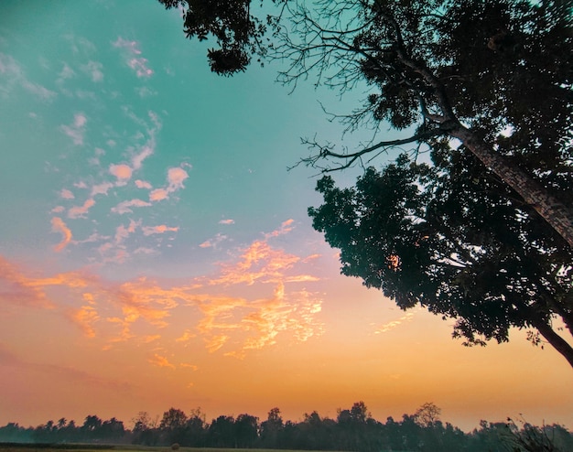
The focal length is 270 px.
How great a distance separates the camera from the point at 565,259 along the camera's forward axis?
1155cm

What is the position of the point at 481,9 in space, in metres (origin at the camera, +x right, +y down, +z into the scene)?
(7.27, -8.05, 9.89)

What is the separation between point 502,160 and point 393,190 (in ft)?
28.7

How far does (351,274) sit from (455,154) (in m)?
9.16

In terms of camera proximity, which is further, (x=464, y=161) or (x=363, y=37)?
(x=464, y=161)

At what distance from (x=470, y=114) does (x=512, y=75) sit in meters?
2.76

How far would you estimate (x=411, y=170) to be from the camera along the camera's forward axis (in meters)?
16.5

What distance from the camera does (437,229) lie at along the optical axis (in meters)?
15.9

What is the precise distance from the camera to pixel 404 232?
16.0 metres

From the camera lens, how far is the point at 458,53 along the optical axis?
1100 centimetres

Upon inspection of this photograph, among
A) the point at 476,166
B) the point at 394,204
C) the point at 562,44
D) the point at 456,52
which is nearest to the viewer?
the point at 562,44

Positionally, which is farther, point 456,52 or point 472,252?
point 472,252

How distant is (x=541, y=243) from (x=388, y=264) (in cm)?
739

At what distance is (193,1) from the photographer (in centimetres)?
779

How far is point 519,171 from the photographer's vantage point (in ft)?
22.6

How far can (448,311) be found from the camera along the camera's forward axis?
1627 cm

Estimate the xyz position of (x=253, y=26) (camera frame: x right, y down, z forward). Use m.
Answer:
(-1.19, -7.13, 9.48)

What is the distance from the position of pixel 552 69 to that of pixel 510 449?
12.6m

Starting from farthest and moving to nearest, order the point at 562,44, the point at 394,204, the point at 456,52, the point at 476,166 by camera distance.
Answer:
the point at 394,204 > the point at 476,166 > the point at 456,52 > the point at 562,44

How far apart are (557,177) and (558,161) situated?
35.3 inches

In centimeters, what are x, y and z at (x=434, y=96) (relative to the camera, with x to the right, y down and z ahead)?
(666, -583, 1198)

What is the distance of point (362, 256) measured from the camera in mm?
16953

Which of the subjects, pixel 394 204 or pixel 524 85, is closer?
pixel 524 85
